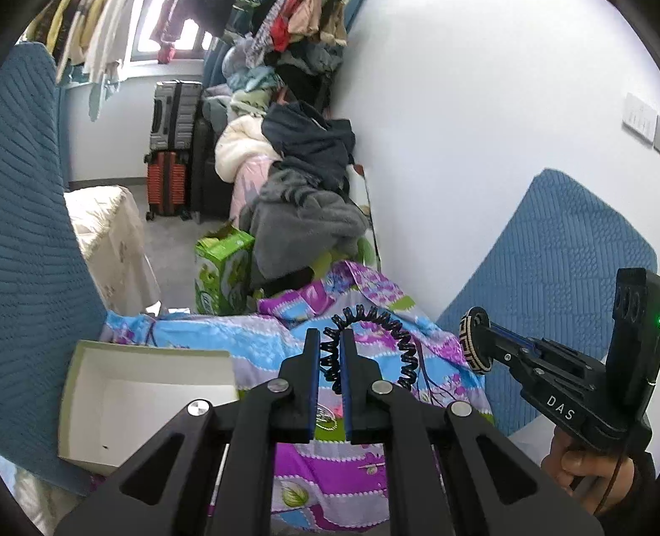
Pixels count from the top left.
From the viewpoint of this photo, pixel (502, 280) is 17.8 in away.
The camera sees pixel (338, 52) at a depth of 45.6 in.
The depth of pixel (261, 449) is 1.9 in.
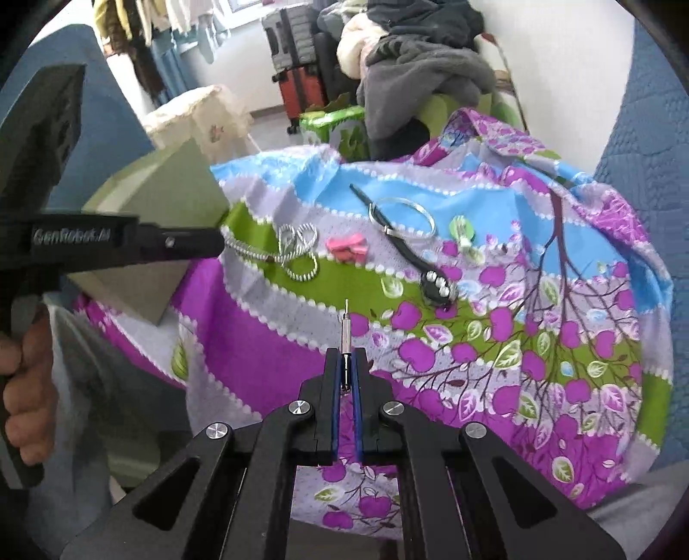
From the viewpoint of this photo, pixel (482, 128) is 15.3 in away.
The camera sees pixel (460, 75) at a depth of 14.0 in.
The depth of pixel (337, 297) is 8.0 in.
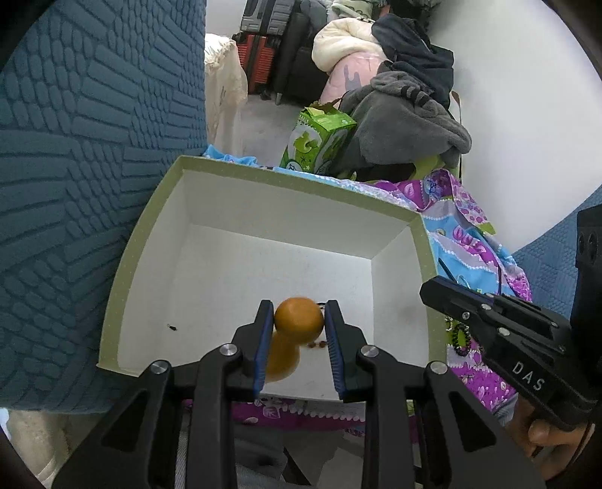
From the viewpoint of this photo, pixel (175, 189) is 7.2 in away.
The camera sees pixel (175, 357) at a depth of 7.4 in.
The depth of pixel (258, 433) is 7.1 in.
